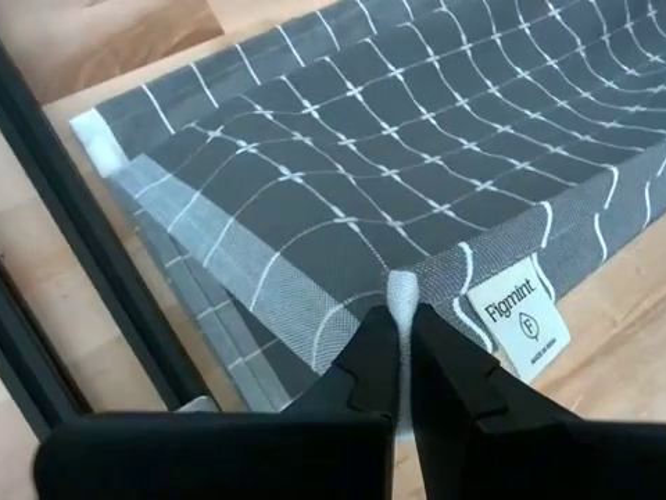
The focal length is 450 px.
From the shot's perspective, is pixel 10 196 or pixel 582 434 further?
pixel 10 196

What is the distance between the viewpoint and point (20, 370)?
23.2cm

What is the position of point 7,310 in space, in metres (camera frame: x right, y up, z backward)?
(-0.164, -0.030, -0.230)

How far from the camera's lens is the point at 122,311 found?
0.243m

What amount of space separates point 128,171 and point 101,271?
56 millimetres

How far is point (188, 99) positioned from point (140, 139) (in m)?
0.037

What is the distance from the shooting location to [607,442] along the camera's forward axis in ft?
0.107

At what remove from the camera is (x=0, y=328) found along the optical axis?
23.2 cm

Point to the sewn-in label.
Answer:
[518,313]

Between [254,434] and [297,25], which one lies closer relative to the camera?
[254,434]

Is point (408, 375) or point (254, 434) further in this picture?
point (408, 375)

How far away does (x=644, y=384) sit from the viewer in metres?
0.315

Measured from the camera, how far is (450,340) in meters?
0.084

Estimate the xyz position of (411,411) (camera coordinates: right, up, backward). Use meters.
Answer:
(0.016, -0.034, -0.092)

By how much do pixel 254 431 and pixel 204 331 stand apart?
8.98 inches

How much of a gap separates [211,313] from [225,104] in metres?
0.125

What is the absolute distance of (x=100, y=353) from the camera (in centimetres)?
24.5

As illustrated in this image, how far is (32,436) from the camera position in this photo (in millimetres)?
233
